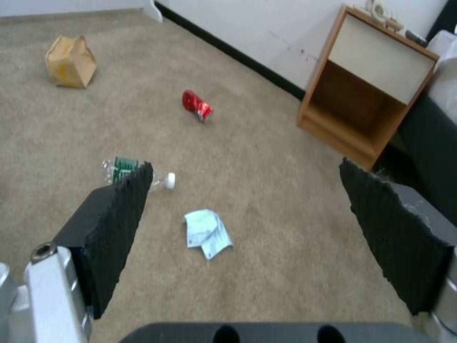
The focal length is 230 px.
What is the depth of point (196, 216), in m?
0.57
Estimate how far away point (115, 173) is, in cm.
54.3
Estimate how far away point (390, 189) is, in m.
0.09
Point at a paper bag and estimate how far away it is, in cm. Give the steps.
Pixel: (70, 60)
Edge pixels: (46, 61), (95, 62)
Size in pixels = √((95 − 46)² + (62 − 61)²) = 49 px
Physical size ≈ 15.9 cm
Depth = focal length × physical size ÷ size in pixels = 230 × 15.9 ÷ 49 = 74.6 cm
